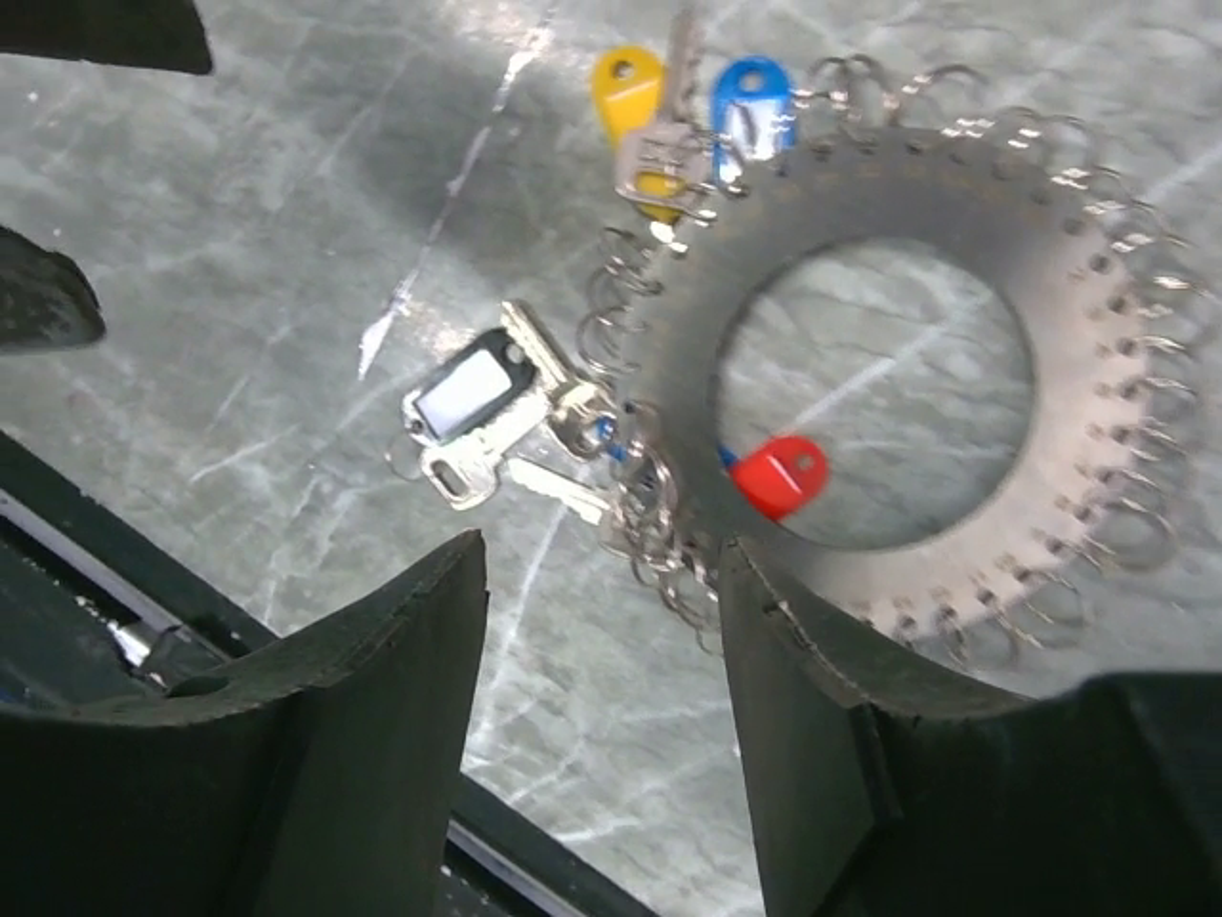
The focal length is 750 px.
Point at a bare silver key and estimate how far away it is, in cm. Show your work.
Position in the image: (579, 400)
Endpoints: (524, 302), (599, 453)
Span in the image = sqrt((599 - 524)^2 + (453 - 302)^2) = 169 px
Physical span ≈ 5.1 cm
Distance from the camera = focal length * physical span / span in the image = 750 * 5.1 / 169 = 22.6 cm
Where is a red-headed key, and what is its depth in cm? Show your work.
Position in the image: (783, 476)
Endpoints: (749, 497), (821, 449)
Span in the image = sqrt((821 - 749)^2 + (497 - 449)^2) = 87 px
Physical span ≈ 2.5 cm
Distance from the camera = focal length * physical span / span in the image = 750 * 2.5 / 87 = 21.6 cm
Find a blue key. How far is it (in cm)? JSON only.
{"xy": [753, 86], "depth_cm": 20.4}
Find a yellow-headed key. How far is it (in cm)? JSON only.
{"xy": [625, 81], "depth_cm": 21.0}
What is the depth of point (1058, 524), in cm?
20.8
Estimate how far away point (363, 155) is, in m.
0.232
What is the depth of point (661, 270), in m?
0.219
